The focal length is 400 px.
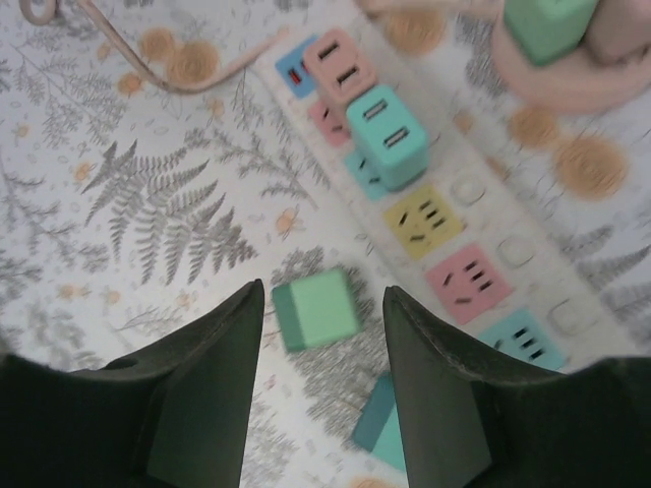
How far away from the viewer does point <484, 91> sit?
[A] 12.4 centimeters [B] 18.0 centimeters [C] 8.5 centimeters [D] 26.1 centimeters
[D] 26.1 centimeters
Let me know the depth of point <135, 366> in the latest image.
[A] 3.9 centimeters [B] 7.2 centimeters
[B] 7.2 centimeters
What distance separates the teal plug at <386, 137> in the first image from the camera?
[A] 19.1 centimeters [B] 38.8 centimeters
[A] 19.1 centimeters
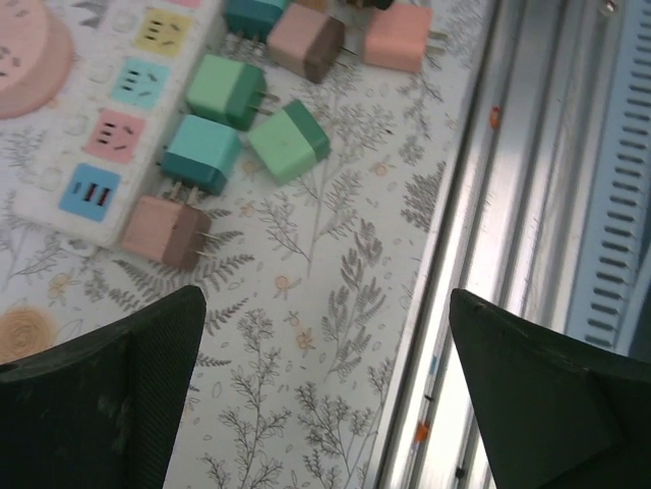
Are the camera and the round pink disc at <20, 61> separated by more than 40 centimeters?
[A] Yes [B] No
[B] No
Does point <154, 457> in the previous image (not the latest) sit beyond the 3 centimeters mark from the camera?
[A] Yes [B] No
[A] Yes
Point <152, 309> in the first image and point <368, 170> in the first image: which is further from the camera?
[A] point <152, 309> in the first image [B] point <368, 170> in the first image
[A] point <152, 309> in the first image
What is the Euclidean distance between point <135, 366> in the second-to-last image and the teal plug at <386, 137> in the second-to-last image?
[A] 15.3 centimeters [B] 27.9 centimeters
[A] 15.3 centimeters
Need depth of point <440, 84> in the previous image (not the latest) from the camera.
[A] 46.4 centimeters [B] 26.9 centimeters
[B] 26.9 centimeters
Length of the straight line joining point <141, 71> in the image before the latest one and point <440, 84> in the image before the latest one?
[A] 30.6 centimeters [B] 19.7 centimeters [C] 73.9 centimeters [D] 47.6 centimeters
[B] 19.7 centimeters
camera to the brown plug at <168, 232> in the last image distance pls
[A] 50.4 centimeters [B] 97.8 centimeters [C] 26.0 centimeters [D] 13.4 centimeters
[C] 26.0 centimeters
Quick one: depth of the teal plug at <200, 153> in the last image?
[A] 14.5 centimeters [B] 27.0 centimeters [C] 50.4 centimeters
[B] 27.0 centimeters
